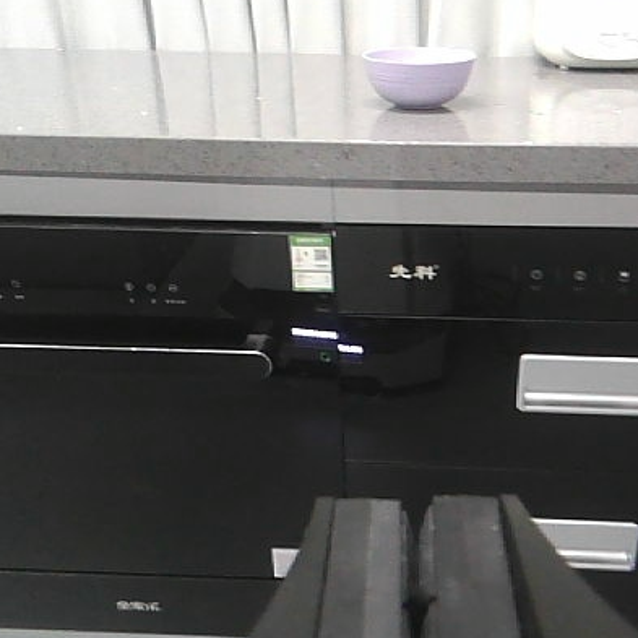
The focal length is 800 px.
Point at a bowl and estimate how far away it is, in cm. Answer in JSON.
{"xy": [413, 77], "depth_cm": 90.7}
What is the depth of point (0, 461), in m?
1.012
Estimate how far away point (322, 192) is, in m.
0.846
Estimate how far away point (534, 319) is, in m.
0.900
